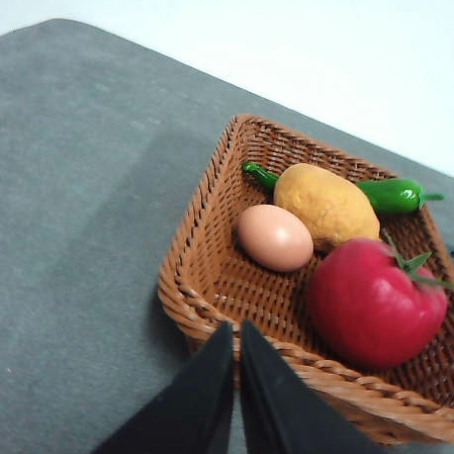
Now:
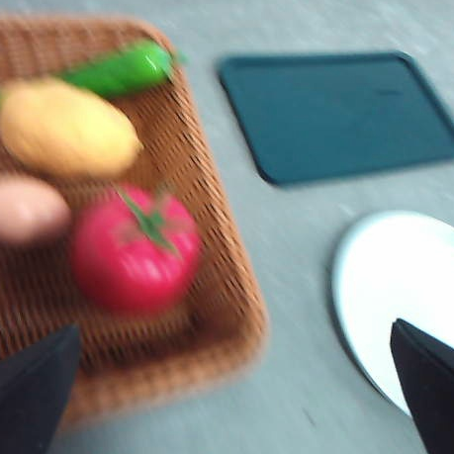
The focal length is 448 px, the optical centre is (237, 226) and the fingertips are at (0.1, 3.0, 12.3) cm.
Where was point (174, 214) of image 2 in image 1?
[427, 275]
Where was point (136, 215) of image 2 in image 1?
[395, 255]
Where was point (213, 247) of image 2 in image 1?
[448, 332]
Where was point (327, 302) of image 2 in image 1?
out of view
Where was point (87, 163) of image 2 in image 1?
[339, 226]
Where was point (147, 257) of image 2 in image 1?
[404, 286]
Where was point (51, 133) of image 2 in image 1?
[323, 191]
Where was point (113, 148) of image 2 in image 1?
[365, 224]
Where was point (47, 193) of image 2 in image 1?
[303, 229]
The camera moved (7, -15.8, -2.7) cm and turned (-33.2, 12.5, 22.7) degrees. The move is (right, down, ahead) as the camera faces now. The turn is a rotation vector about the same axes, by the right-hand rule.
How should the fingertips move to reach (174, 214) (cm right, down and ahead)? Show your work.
Same point in image 1: (427, 275)
Lens distortion: small
Without the rotation = (427, 275) rotated by (33.2, -12.5, -22.7) degrees = (289, -59)
Parallax in y = -59 − 214 = -273 px
Pixels from centre = -59 − 226 = -285 px
Depth = (focal length × move down − pixels from centre × move ahead) / parallax = (448 × (-15.8) − (-285) × (-2.7)) / (-273) = (-7078.4 − 769.5) / (-273) = -7847.9 / (-273) = 28.7 cm
Right of the camera = (x − centre x) × depth / focal length = (174 − 237) × 28.7 / 448 = -4.0 cm
Down from the camera = (y − centre y) × depth / focal length = (214 − 226) × 28.7 / 448 = -0.8 cm
Offset = (right, down, depth) − fingertips = (-4.0, -0.8, 28.7) − (0.1, 3.0, 12.3) = (-4.1, -3.8, 16.4) cm
Between the fingers? no
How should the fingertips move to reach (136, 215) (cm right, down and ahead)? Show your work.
Same point in image 1: (395, 255)
Lens distortion: small
Without the rotation = (395, 255) rotated by (33.2, -12.5, -22.7) degrees = (252, -71)
Parallax in y = -71 − 215 = -286 px
Pixels from centre = -71 − 226 = -297 px
Depth = (focal length × move down − pixels from centre × move ahead) / parallax = (448 × (-15.8) − (-297) × (-2.7)) / (-286) = (-7078.4 − 801.9) / (-286) = -7880.3 / (-286) = 27.6 cm
Right of the camera = (x − centre x) × depth / focal length = (136 − 237) × 27.6 / 448 = -6.2 cm
Down from the camera = (y − centre y) × depth / focal length = (215 − 226) × 27.6 / 448 = -0.7 cm
Offset = (right, down, depth) − fingertips = (-6.2, -0.7, 27.6) − (0.1, 3.0, 12.3) = (-6.3, -3.7, 15.3) cm
Between the fingers? no
